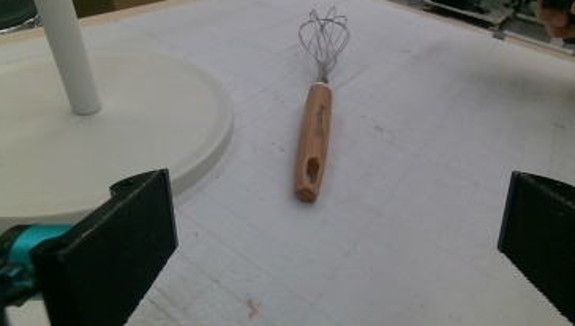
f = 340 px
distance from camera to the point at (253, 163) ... 10 in
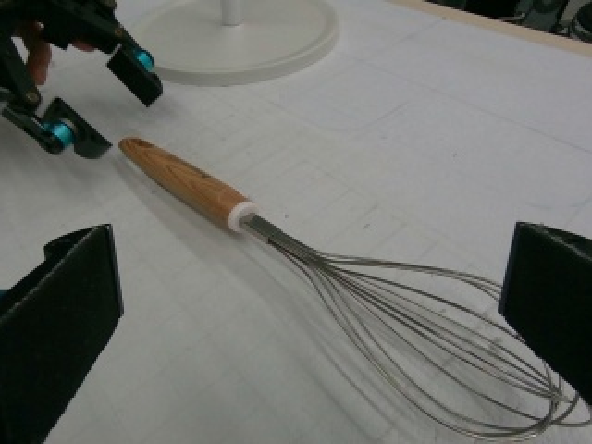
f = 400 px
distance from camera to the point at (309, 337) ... 7 in
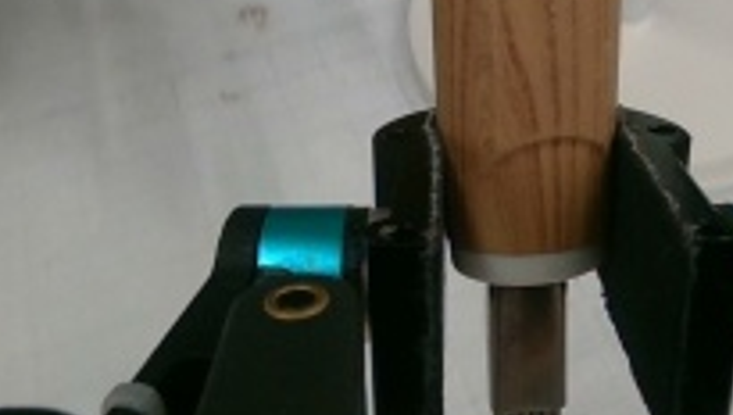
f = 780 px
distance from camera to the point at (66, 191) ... 14 in
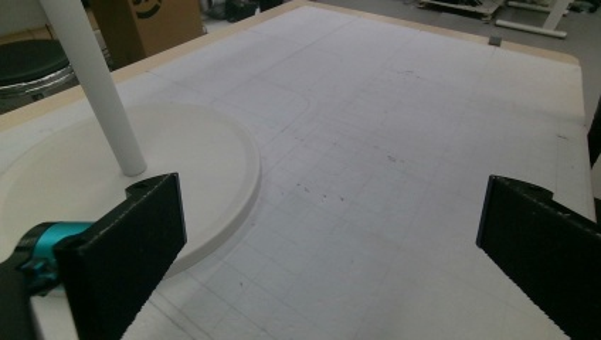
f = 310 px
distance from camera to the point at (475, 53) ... 20 in
